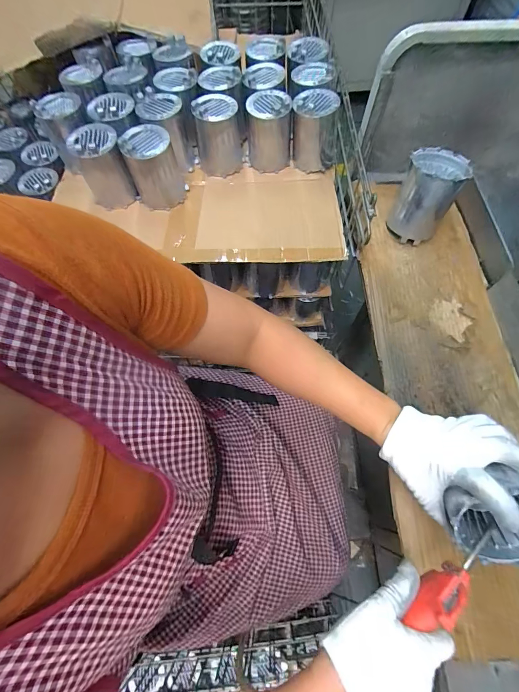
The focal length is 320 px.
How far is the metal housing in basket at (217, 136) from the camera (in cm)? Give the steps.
Edges: (213, 94), (222, 177)
Physical size across the view ≈ 17.0 cm
Size in pixels = √((222 - 213)² + (177 - 94)²) = 83 px
Distance from the camera = focal length × physical size / size in pixels = 320 × 17.0 / 83 = 65.5 cm
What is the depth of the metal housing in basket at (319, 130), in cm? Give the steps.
Edges: (316, 88), (316, 172)
Physical size across the view ≈ 17.2 cm
Size in pixels = 172 - 88 = 84 px
Distance from the camera = focal length × physical size / size in pixels = 320 × 17.2 / 84 = 65.5 cm
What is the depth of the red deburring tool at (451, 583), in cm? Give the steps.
Edges: (489, 527), (441, 630)
Physical size across the view ≈ 10.6 cm
Size in pixels = √((489 - 441)² + (630 - 527)²) = 114 px
Distance from the camera = focal length × physical size / size in pixels = 320 × 10.6 / 114 = 29.8 cm
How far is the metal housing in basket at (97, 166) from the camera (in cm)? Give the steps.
Edges: (83, 125), (126, 208)
Physical size across the view ≈ 17.5 cm
Size in pixels = √((126 - 83)² + (208 - 125)²) = 93 px
Distance from the camera = focal length × physical size / size in pixels = 320 × 17.5 / 93 = 60.2 cm
